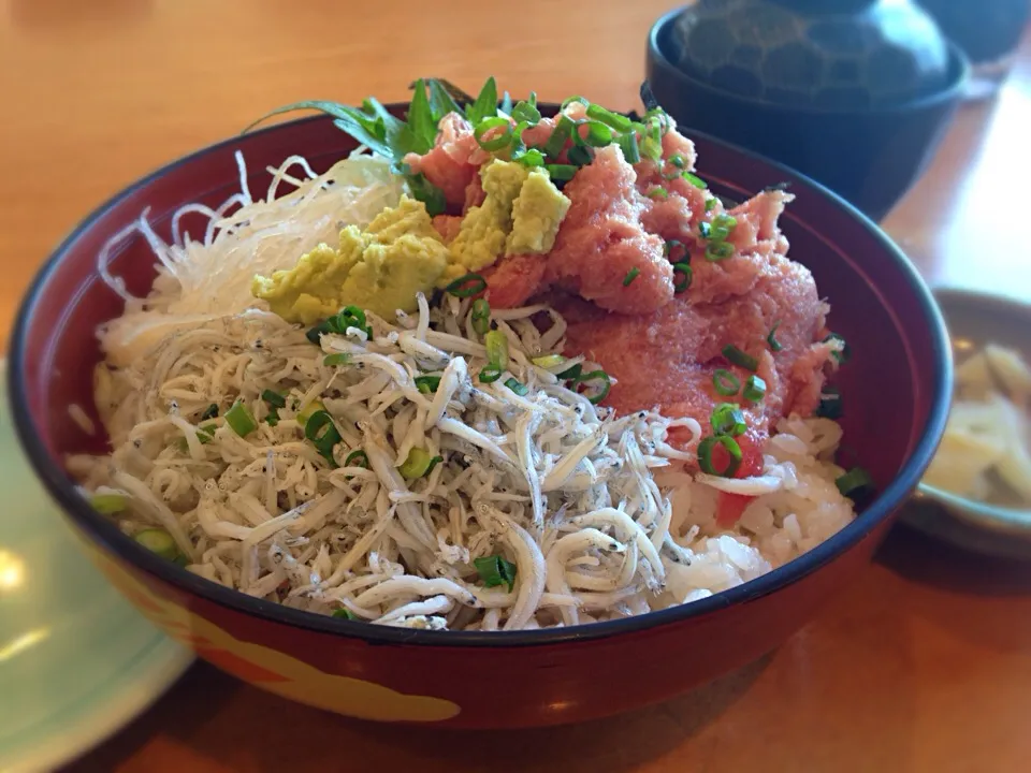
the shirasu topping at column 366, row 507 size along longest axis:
11.1 centimeters
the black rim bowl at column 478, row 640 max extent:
14.2 centimeters
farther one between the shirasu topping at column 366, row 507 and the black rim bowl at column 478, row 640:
The shirasu topping
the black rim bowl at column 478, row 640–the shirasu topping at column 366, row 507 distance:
4.9 centimeters
